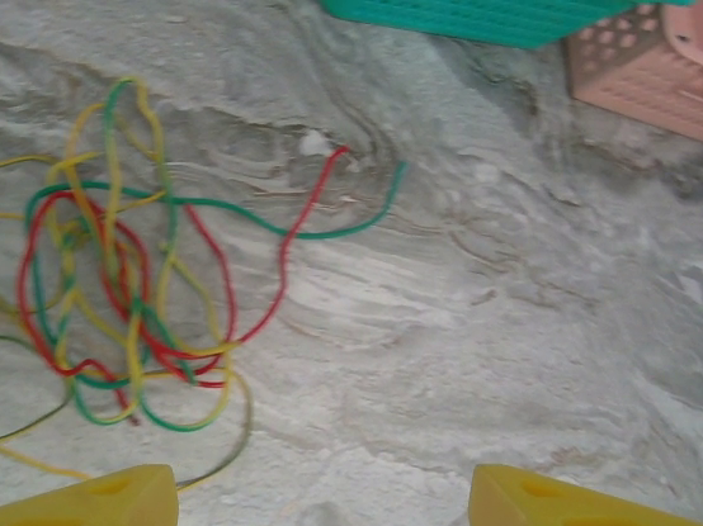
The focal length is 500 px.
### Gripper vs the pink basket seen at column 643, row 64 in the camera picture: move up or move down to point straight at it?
up

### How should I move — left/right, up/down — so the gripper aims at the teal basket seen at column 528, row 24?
right 0.144 m, up 0.100 m

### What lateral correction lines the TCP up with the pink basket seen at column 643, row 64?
right 0.230 m

